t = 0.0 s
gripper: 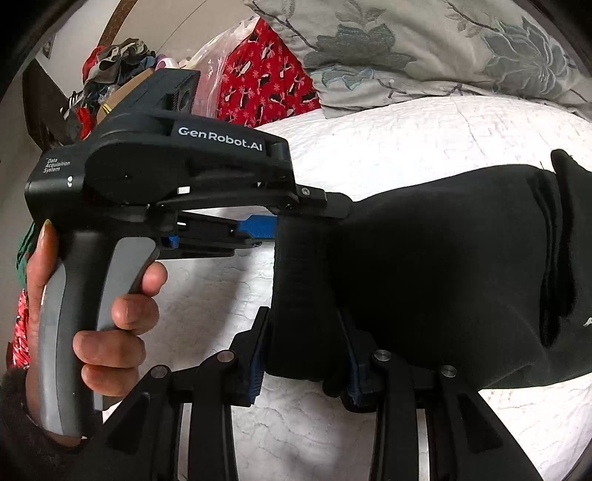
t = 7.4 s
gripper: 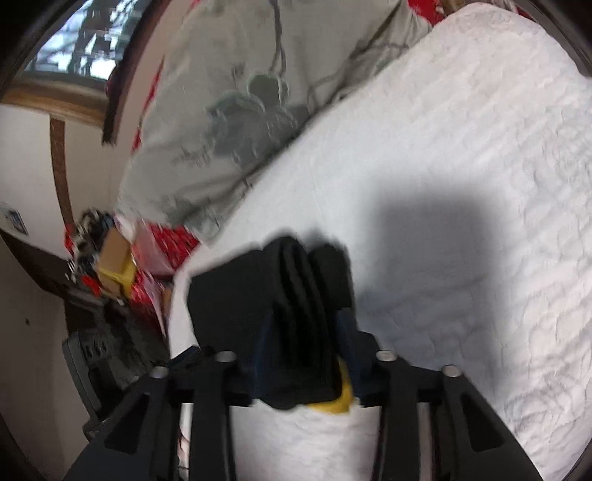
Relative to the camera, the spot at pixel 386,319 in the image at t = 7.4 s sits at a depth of 142 millimetres.
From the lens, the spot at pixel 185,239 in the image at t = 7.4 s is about 711 millimetres away.
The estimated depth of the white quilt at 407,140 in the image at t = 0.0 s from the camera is 208 millimetres.
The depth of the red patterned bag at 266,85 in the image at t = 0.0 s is 398 millimetres.
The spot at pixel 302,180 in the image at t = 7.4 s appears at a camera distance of 271 millimetres.
